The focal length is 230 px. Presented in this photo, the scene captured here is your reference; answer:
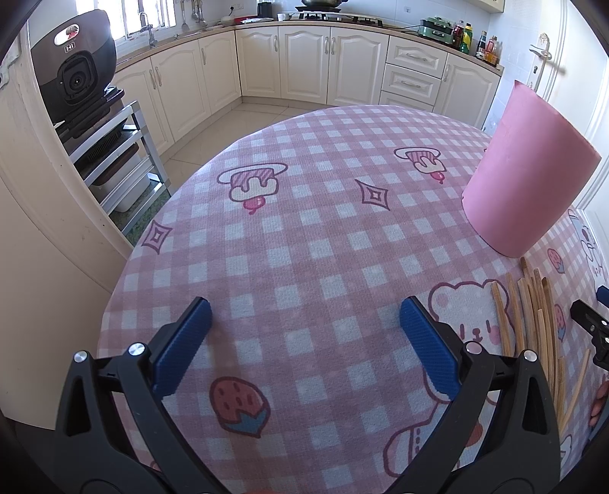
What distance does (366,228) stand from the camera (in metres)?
0.141

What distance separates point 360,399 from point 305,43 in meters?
1.865

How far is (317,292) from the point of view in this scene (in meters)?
0.116

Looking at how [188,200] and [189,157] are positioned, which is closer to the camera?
[188,200]

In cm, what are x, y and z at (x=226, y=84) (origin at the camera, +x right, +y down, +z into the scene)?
(-64.8, -121.3, 153.7)

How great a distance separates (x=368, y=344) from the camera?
0.100 meters

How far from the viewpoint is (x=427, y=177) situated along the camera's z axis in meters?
0.173

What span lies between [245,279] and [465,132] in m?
0.310

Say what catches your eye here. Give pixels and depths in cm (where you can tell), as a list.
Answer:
- metal rack [140, 121]: 49.9 cm
- pink checked tablecloth [304, 246]: 13.2 cm
- tall pink cylinder holder [529, 174]

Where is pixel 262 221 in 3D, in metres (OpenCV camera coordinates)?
(-0.027, -0.008, 0.143)

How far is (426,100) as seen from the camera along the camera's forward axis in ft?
4.239

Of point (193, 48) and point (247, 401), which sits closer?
point (247, 401)

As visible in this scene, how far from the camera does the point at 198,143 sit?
1437 millimetres

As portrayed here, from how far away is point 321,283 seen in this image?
11.9 centimetres

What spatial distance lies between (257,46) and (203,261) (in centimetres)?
197.1

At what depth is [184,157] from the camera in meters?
1.341

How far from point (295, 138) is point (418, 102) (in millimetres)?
1623

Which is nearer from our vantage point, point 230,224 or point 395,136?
point 230,224
